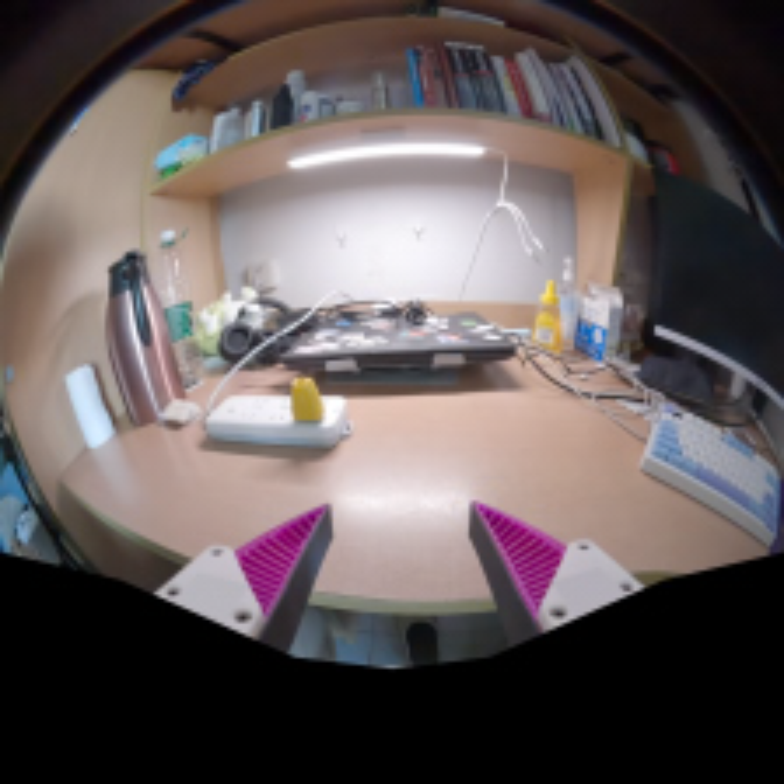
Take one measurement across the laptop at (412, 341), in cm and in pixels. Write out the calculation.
Actual size ≈ 34.9 cm
Edges: (295, 341), (509, 341)
Size in pixels = 509 - 295 = 214 px
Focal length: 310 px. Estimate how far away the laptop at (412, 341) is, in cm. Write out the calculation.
Depth = focal length × actual size / size in pixels = 310 × 34.9 / 214 = 50.6 cm
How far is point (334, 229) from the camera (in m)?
0.769
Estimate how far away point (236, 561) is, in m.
0.087
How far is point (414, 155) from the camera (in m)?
0.658
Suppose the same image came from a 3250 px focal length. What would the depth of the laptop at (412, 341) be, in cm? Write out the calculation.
Depth = focal length × actual size / size in pixels = 3250 × 34.9 / 214 = 530.0 cm
